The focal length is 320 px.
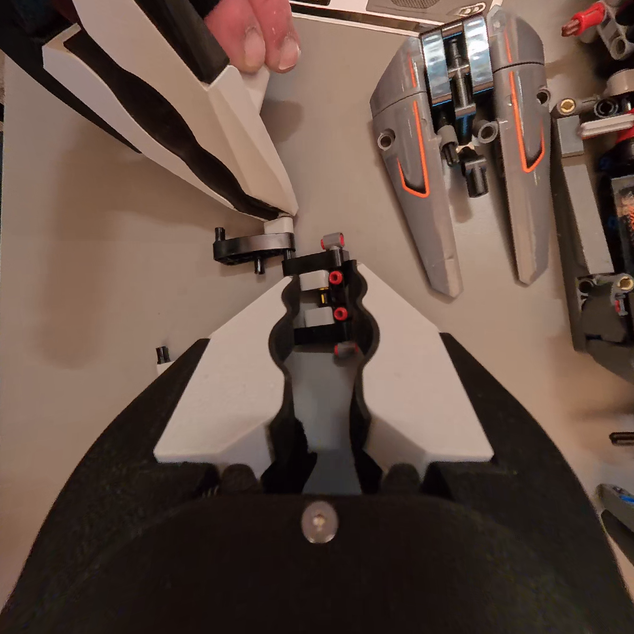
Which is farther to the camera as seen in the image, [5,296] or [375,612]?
[5,296]

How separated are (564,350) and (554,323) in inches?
0.47

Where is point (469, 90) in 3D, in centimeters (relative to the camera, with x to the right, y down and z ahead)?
(6.2, -9.3, 12.3)

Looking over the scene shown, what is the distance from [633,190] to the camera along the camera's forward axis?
0.382 ft

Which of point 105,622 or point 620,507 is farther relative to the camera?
point 620,507

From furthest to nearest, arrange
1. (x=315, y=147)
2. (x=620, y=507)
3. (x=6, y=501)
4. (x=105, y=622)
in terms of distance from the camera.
(x=6, y=501) > (x=315, y=147) > (x=620, y=507) > (x=105, y=622)

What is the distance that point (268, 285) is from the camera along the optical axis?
164 mm

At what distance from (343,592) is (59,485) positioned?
0.732 feet

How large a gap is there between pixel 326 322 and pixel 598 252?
0.107m

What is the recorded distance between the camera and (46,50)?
0.353ft

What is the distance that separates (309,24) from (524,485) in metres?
0.210

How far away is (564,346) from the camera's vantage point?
13.3 cm

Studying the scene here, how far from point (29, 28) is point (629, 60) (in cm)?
21.6

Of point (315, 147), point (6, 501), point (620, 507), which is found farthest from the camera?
point (6, 501)

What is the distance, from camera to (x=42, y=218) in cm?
19.7

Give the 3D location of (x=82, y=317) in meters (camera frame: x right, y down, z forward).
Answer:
(-0.138, -0.001, 0.191)

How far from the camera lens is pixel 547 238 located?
0.130 m

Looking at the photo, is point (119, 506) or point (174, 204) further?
point (174, 204)

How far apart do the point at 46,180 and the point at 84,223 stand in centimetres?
4.1

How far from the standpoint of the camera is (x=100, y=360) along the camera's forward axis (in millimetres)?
188

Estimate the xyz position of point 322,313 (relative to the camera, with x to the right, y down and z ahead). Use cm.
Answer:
(0.3, -0.3, 14.3)

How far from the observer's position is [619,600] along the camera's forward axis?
0.046 m

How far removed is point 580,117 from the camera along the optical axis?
120 mm
